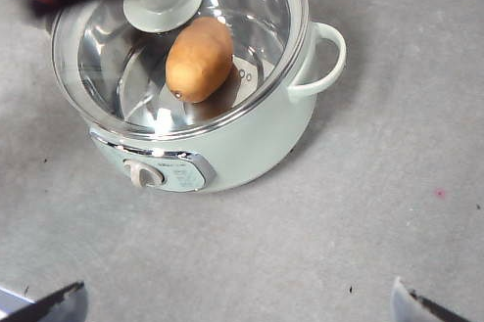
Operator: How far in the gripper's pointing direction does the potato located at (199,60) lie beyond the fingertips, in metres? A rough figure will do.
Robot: around 0.33 m
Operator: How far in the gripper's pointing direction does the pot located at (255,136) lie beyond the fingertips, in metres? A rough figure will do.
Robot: around 0.28 m
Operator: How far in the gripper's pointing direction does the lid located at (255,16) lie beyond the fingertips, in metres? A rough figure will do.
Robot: around 0.40 m
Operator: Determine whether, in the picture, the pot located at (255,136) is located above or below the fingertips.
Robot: above
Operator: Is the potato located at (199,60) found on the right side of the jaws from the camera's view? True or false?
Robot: false
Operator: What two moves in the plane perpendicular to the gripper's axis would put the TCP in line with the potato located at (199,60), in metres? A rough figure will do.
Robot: 0.05 m to the left, 0.05 m up
